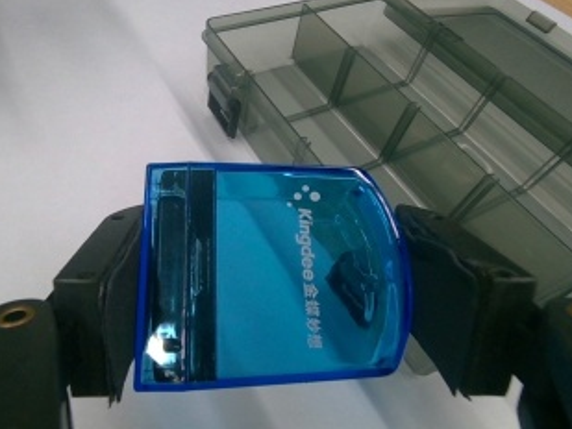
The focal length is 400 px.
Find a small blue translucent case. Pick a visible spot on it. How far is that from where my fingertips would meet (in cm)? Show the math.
Where the fingertips would meet: at (268, 230), depth ~ 11.2 cm
Small blue translucent case: at (276, 285), depth ~ 7.6 cm
Forward = object depth - fingertip depth = 7.6 - 11.2 = -3.6 cm
Right of the fingertips ~ -0.1 cm
Down from the fingertips ~ 0.8 cm
Straight-line distance = sqrt(forward**2 + right**2 + down**2) = sqrt((-3.6)**2 + (-0.1)**2 + 0.8**2) = 3.7 cm
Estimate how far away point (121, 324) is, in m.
0.07
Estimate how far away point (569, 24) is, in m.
0.33
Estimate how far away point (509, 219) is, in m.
0.17
